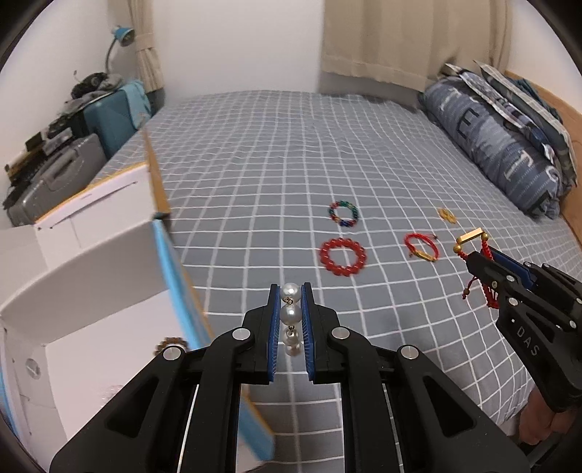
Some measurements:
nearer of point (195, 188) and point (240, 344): Point (240, 344).
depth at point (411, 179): 21 in.
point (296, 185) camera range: 19 in.
